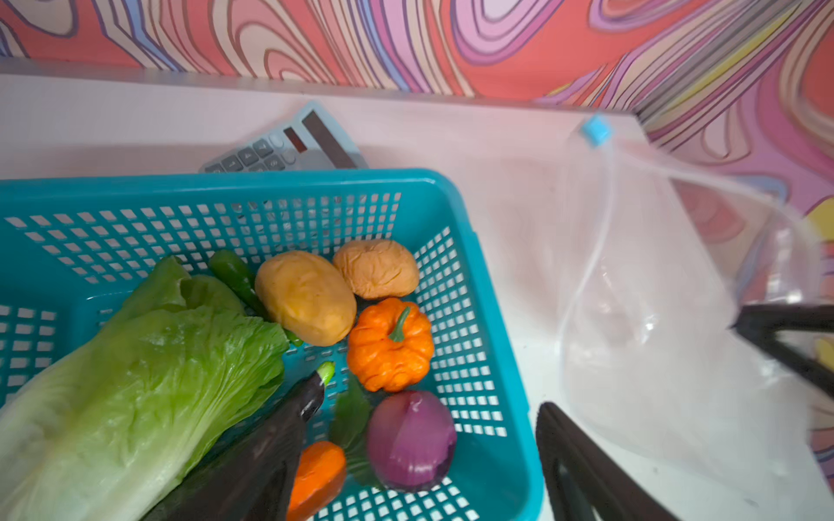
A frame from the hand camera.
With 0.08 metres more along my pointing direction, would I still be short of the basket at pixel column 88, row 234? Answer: Yes.
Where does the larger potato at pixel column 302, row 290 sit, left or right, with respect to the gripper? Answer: Left.
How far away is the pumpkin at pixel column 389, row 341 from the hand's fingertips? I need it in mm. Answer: 165 millimetres.
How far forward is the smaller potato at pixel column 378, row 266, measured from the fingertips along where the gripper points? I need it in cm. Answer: 17.2 centimetres.
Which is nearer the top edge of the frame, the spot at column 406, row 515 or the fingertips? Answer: The fingertips.
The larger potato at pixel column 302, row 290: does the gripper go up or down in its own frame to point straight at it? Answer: Down.
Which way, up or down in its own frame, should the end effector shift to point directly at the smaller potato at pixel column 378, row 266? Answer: Down.
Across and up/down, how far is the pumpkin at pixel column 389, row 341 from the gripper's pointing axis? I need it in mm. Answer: Left 24 millimetres / down 89 millimetres.
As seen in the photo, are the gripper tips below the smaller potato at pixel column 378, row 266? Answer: Yes.
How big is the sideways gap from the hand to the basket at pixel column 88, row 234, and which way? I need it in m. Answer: Left 0.226 metres.
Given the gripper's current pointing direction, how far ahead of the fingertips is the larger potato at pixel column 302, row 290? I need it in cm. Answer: 14.2 centimetres.
